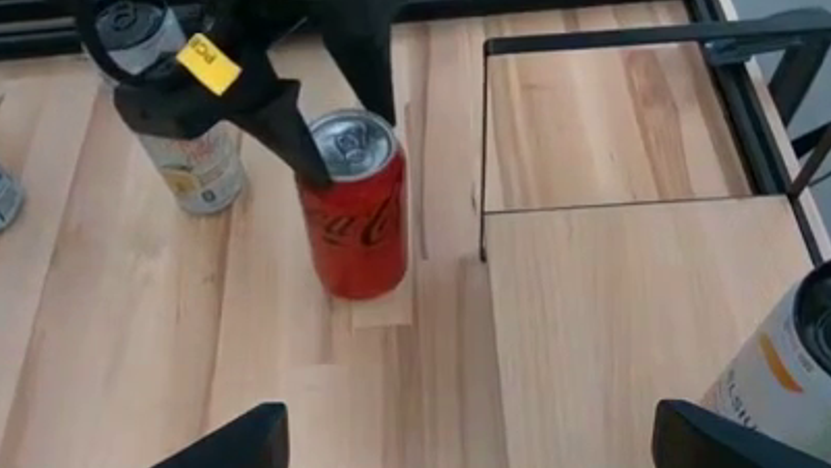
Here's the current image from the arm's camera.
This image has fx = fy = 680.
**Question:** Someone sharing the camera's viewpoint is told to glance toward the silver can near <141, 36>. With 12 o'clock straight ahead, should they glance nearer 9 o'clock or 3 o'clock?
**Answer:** 9 o'clock

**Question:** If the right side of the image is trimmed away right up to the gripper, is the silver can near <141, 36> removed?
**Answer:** no

